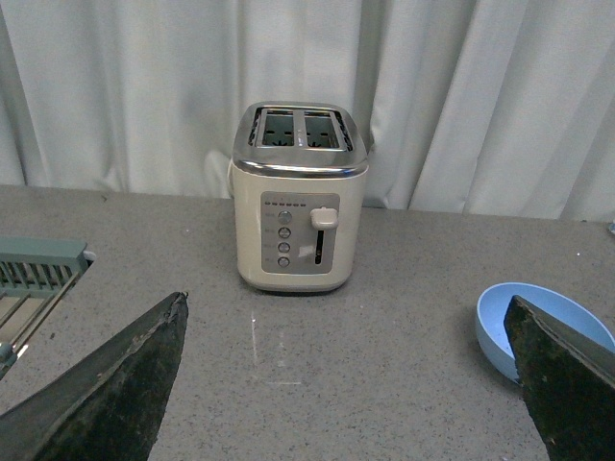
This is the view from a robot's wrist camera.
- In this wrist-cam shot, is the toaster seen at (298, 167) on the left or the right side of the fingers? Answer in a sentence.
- Relative to the gripper, the toaster seen at (298, 167) is on the left.
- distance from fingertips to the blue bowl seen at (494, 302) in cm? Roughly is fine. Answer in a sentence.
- The blue bowl seen at (494, 302) lies roughly 41 cm from the fingertips.
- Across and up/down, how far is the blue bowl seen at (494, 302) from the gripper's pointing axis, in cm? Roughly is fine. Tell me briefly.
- Move the gripper 21 cm right and 22 cm down.
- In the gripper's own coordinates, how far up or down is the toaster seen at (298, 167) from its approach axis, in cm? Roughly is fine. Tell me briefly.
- It's 7 cm down.
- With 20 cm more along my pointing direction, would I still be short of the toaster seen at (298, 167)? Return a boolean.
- true
